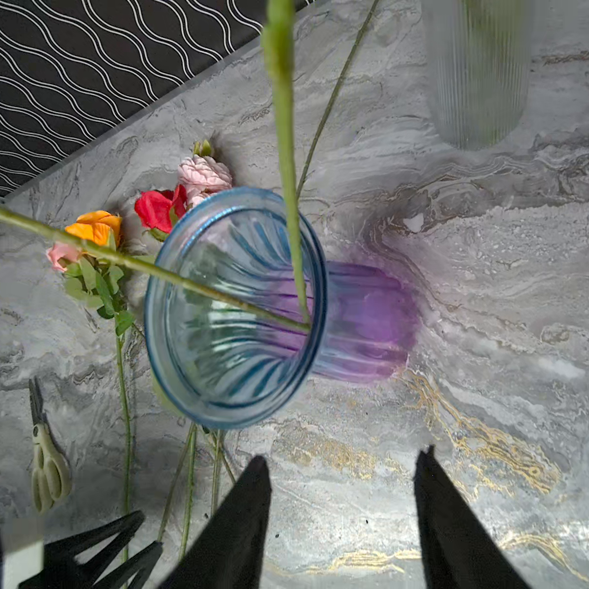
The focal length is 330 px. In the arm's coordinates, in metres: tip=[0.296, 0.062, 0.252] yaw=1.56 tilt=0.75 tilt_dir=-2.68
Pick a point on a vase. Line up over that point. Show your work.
Vase: at (209, 381)
Where the gripper would land: (437, 388)
Offset right in the picture ≈ -0.079 m
Offset up in the picture ≈ 0.020 m
Picture right, in the arm's axes = (cos(yaw), sin(yaw)) = (cos(1.56), sin(1.56)) = (0.011, 1.000)
Picture up, in the arm's axes = (-sin(yaw), cos(yaw)) = (-1.000, 0.011)
Move = offset right × picture right + offset up × picture up = -0.079 × (0.011, 1.000) + 0.020 × (-1.000, 0.011) = (-0.021, -0.079) m
Goal = tip + move = (0.296, 0.062) + (-0.021, -0.079) = (0.275, -0.017) m
Length of the move = √((-0.021)² + (-0.079)²) = 0.082 m
Lined up before moving (within 0.02 m)? 0.082 ≥ 0.02, so no
